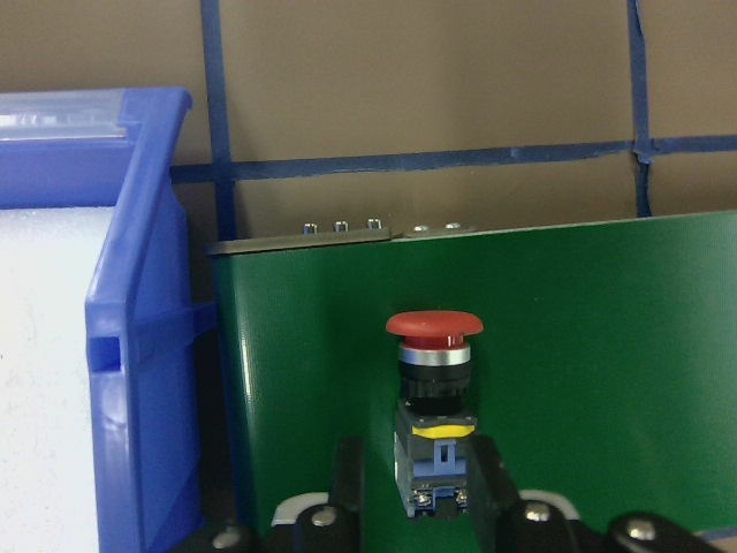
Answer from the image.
**Question:** Which side would I find the blue bin @ 83,160 on relative to my fingers, left or right? Answer in a sentence.
**Answer:** Relative to my fingers, the blue bin @ 83,160 is on my left.

**Question:** Along the approach direction, how far is the red-capped button @ 426,328 past the fingertips? (Unit: centimetres) Answer in a sentence.
**Answer:** Along where the gripper points, the separation between its tips and the red-capped button @ 426,328 is 5.8 centimeters.

**Question:** Exercise: find the lateral displacement from the fingertips to the red-capped button @ 426,328. (Unit: centimetres) Answer in a sentence.
**Answer:** The horizontal offset in the image from the tool tip to the red-capped button @ 426,328 is 1.0 centimeters right.

**Question:** Along the approach vector, what's the offset from the TCP to the blue bin @ 83,160? (Unit: centimetres) Answer in a sentence.
**Answer:** Moving straight along its axis, the tool tip reaches the level of the blue bin @ 83,160 after 8.1 centimeters.

